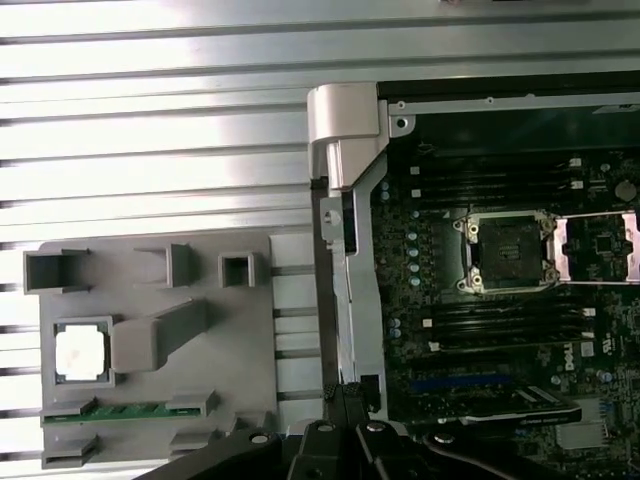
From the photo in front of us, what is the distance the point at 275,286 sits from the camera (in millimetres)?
380

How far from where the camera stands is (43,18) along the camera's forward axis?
38.5cm

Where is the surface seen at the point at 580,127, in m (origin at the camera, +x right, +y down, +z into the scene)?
(0.200, -0.089, 0.300)

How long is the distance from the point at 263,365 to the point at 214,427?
0.07 meters

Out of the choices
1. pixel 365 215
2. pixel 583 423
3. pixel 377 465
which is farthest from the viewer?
pixel 583 423

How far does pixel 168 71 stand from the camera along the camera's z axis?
0.39 meters

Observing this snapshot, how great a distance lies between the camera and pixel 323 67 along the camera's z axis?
38.8cm

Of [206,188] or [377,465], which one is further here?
[206,188]

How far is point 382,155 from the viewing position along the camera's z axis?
230mm

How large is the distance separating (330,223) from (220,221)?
7.23 inches

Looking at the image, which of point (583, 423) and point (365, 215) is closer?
point (365, 215)

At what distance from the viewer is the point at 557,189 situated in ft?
1.19

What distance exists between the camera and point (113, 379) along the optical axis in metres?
0.36

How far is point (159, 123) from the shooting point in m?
0.38

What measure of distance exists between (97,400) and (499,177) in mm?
428

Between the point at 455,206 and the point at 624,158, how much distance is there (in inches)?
6.72

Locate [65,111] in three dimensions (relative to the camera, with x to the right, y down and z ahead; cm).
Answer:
(-24.6, -12.9, 38.2)

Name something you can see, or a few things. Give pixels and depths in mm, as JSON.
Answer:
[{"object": "grey holder", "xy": [235, 339], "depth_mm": 372}, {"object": "thin green memory strip", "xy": [130, 410], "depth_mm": 353}, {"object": "cpu", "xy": [81, 351], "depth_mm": 353}]
